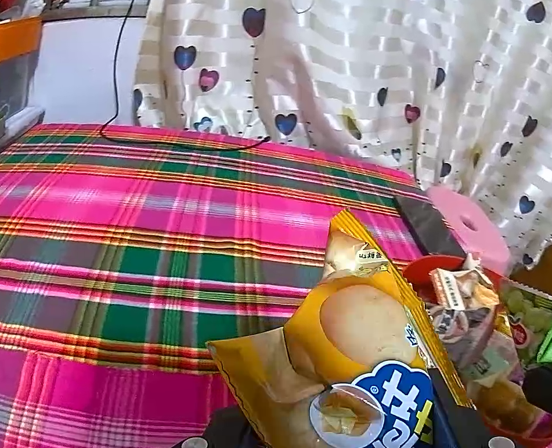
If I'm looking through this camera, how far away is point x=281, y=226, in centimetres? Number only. 41.9
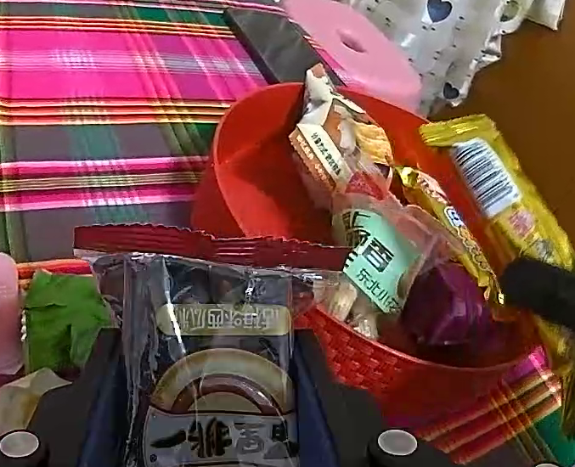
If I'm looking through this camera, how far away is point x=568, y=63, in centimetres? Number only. 87.4
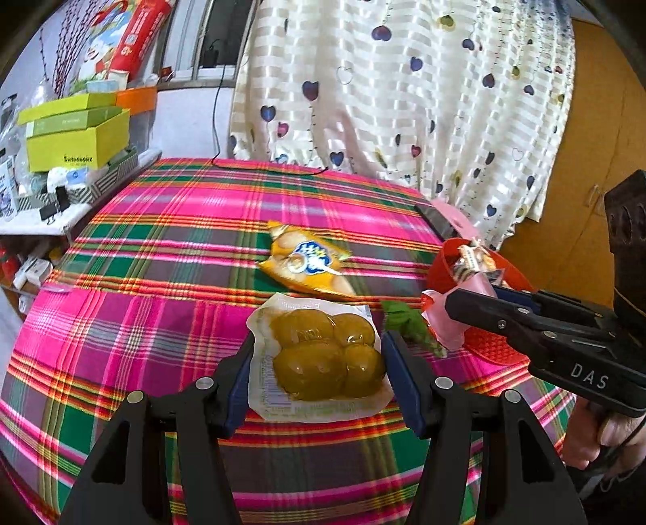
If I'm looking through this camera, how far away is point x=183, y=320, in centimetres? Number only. 20.6
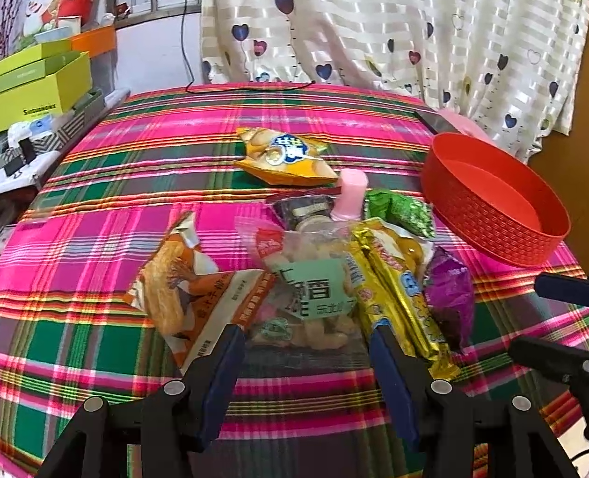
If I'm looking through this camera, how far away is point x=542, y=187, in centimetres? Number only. 30.4
